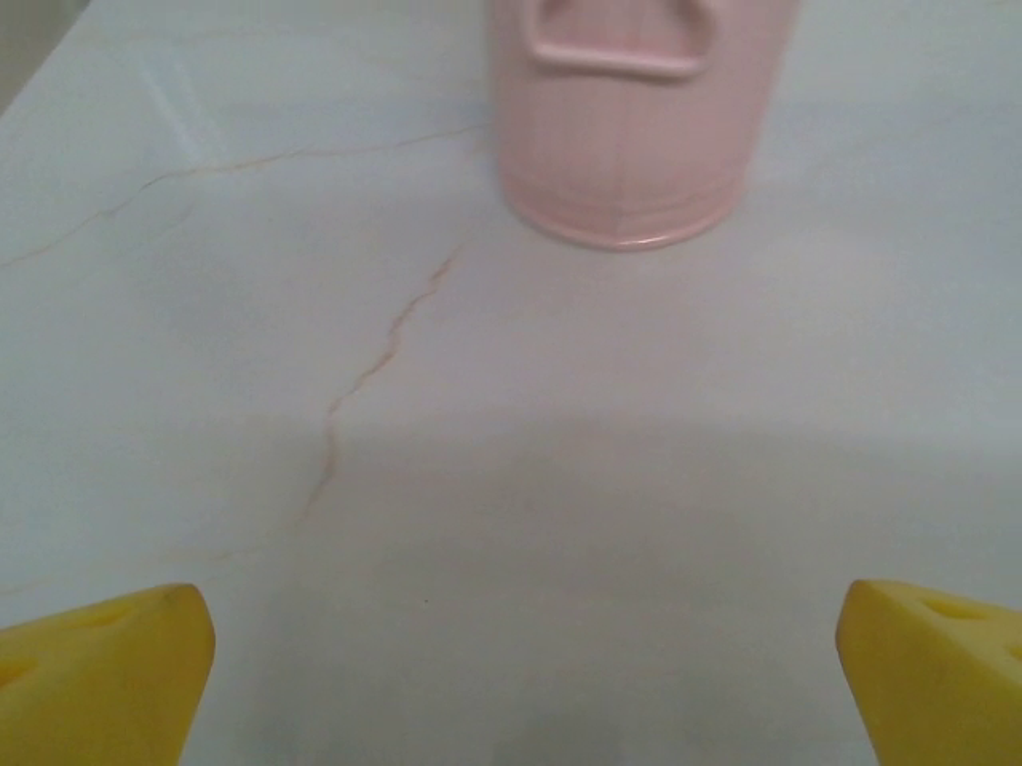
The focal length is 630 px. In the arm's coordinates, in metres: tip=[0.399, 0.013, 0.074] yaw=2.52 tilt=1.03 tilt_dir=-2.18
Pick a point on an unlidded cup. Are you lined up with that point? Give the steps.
Unlidded cup: pixel (633, 99)
Where the gripper would land if lowered vertically: (530, 675)
Gap right in the image ≈ 0.030 m
Gap up in the image ≈ 0.125 m
Image right, in the arm's axes = (cos(yaw), sin(yaw)) = (cos(2.52), sin(2.52)) = (-0.813, 0.582)
Image up, in the arm's axes = (-sin(yaw), cos(yaw)) = (-0.582, -0.813)
Move = gap right · image right + gap up · image up = 0.030 · (-0.813, 0.582) + 0.125 · (-0.582, -0.813) = (-0.097, -0.084) m
Goal = tip + move = (0.399, 0.013) + (-0.097, -0.084) = (0.302, -0.071) m
Length of the move = √((-0.097)² + (-0.084)²) = 0.128 m
Lined up (within 0.02 m)? 0.128 ≥ 0.02, so no
